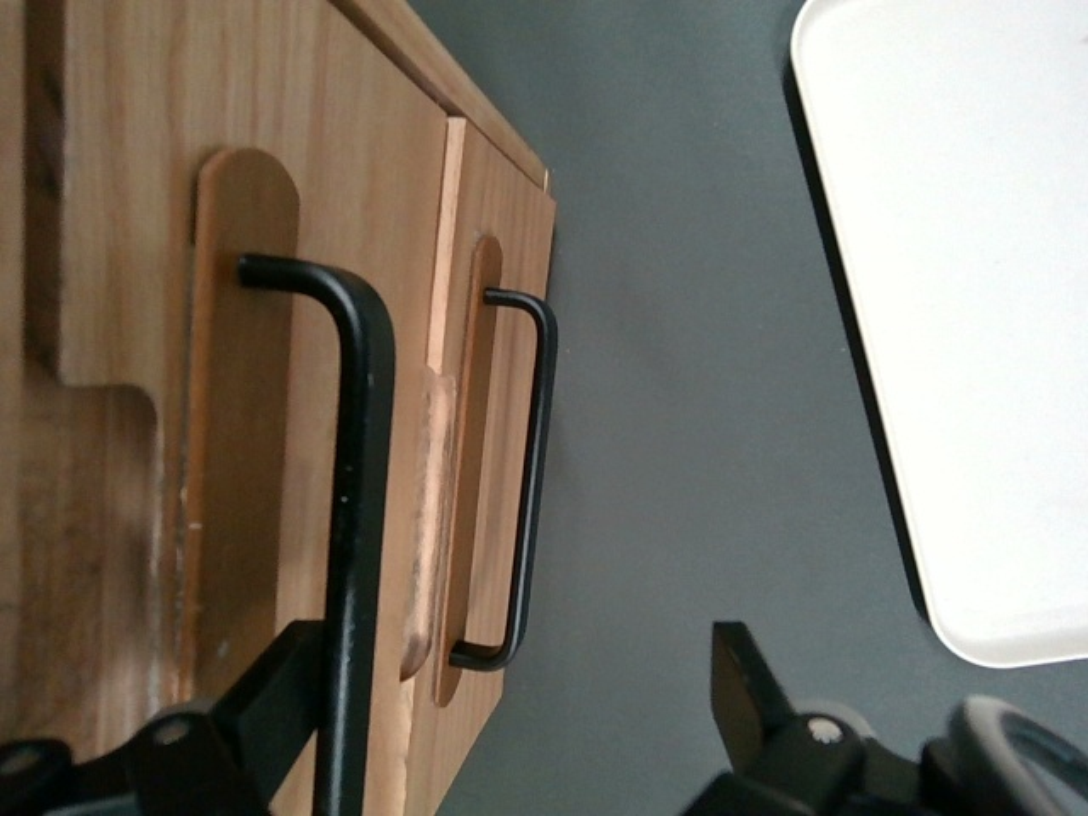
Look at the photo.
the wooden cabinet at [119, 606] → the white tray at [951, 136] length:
413 mm.
